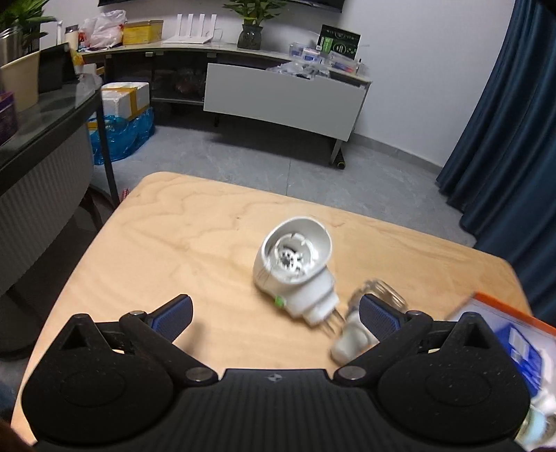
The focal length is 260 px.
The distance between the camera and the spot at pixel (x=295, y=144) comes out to 118.0 centimetres.
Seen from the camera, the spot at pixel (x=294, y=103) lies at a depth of 83.0 centimetres.
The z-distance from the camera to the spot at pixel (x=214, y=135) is 109.7 centimetres.
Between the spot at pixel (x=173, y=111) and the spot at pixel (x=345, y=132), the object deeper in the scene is the spot at pixel (x=173, y=111).
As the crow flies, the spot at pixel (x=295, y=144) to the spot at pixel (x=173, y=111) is 67.4 centimetres.
